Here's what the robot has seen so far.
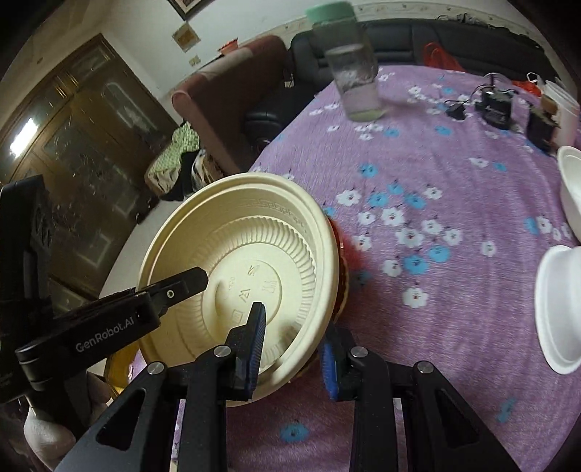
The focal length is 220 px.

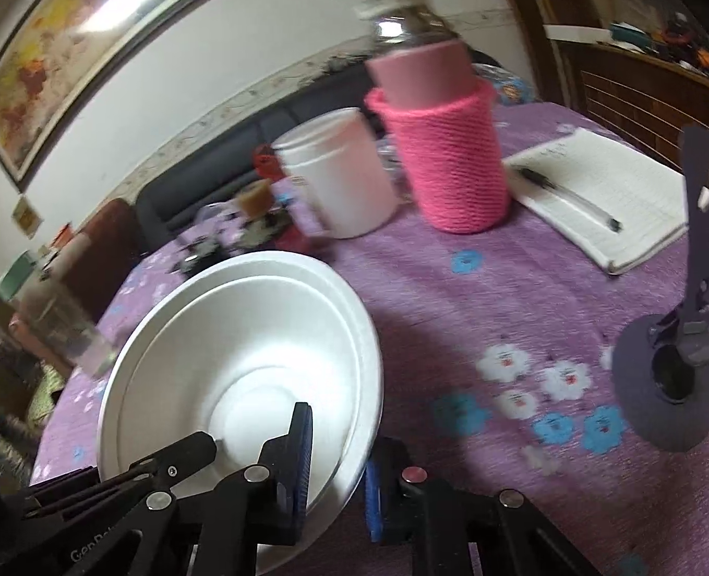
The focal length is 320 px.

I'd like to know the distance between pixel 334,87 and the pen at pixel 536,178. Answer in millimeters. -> 1157 millimeters.
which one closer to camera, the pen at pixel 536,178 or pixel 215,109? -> The pen at pixel 536,178.
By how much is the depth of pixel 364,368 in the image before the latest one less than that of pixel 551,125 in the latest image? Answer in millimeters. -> 257 millimeters.
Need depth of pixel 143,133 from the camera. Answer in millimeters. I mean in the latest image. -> 1276 millimeters.
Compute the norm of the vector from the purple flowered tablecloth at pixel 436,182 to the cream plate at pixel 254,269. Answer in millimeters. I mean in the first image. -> 211 millimeters.
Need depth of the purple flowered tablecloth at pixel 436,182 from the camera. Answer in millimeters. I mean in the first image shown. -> 198 millimeters.
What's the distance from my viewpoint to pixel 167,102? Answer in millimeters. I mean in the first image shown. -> 2193 millimeters.
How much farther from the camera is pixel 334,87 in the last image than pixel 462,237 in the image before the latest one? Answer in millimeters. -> 959 millimeters.
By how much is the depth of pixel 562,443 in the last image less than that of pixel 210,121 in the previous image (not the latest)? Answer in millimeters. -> 894 millimeters.
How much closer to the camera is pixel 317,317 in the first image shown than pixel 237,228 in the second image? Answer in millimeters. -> 209 millimeters.
